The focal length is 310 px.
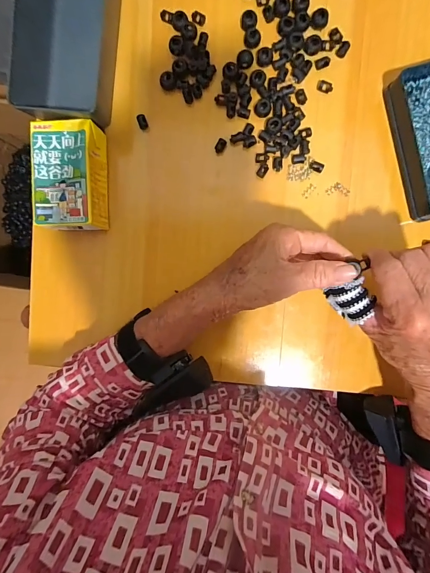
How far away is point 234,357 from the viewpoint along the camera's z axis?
352mm

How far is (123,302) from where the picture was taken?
1.158 feet

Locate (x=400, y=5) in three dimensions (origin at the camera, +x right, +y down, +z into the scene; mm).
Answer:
(196, -297, 323)

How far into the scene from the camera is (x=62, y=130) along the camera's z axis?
0.315m

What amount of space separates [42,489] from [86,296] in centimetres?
19.3

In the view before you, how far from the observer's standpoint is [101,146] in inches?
13.40

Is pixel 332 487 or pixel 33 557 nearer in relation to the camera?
pixel 33 557

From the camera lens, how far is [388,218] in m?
0.332

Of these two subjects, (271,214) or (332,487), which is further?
(271,214)

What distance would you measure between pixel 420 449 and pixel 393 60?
39.5 cm

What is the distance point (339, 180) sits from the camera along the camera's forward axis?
1.098 feet

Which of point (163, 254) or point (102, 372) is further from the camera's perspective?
point (163, 254)

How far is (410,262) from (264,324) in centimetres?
16.0

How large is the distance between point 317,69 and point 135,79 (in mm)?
199

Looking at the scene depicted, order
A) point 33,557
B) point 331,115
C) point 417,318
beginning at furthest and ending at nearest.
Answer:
1. point 331,115
2. point 417,318
3. point 33,557

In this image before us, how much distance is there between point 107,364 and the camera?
28.4 cm

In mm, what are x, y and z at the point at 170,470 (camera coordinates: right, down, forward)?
(-36, 151, 251)

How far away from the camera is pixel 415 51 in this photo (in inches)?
12.71

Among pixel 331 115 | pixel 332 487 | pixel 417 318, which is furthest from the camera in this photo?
pixel 331 115

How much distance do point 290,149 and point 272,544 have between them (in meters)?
0.353

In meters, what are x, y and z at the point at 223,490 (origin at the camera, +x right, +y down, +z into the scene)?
(0.006, 0.155, 0.232)

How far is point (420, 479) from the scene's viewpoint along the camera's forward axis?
11.28 inches
